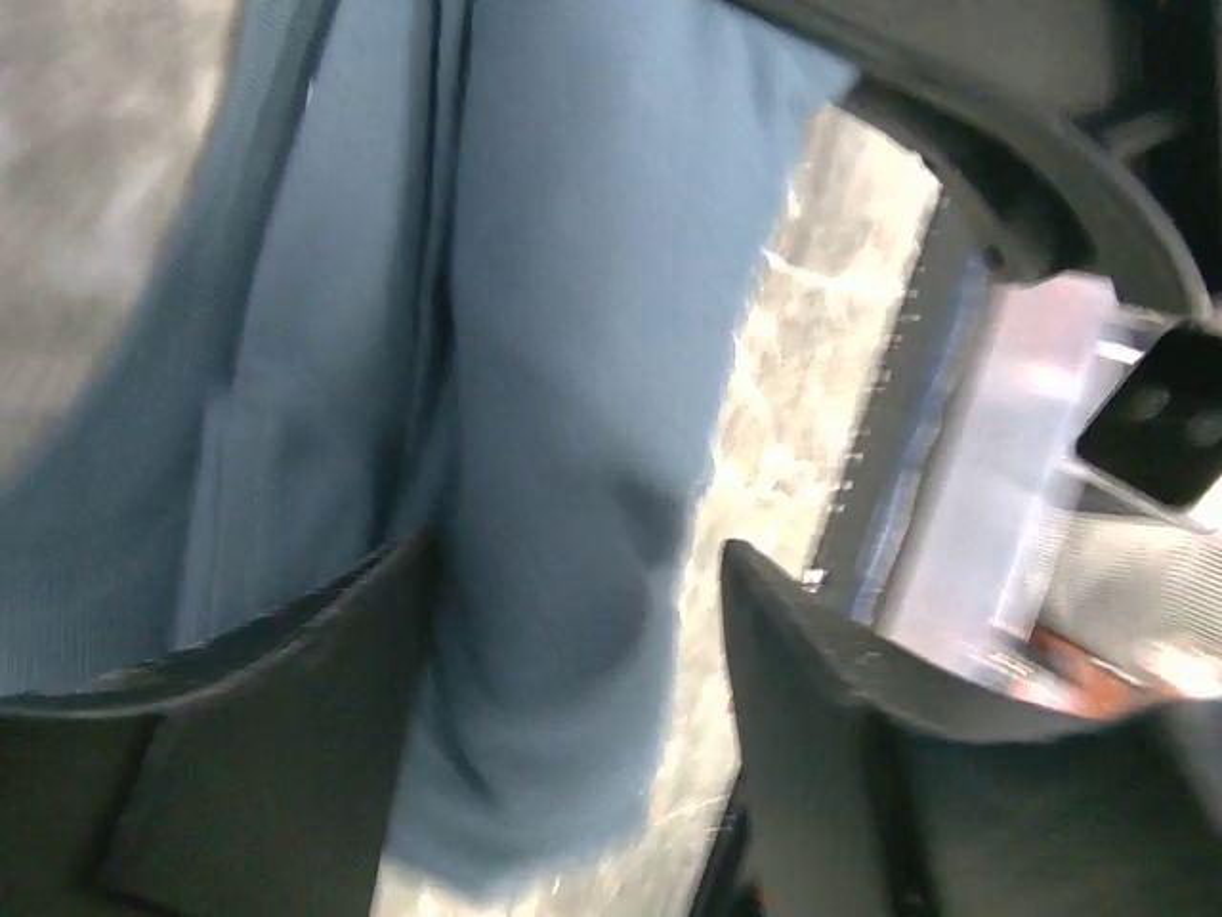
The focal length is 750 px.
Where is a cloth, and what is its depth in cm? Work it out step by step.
Position in the image: (478, 344)
Opposite edges: (138, 319), (701, 478)
Size in the image = sqrt((701 - 138)^2 + (478 - 319)^2) = 585 px
Physical size ≈ 10.6 cm
Depth = focal length * physical size / size in the image = 750 * 10.6 / 585 = 13.6 cm
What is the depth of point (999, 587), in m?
0.61
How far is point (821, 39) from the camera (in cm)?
13.6
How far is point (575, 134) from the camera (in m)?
0.13
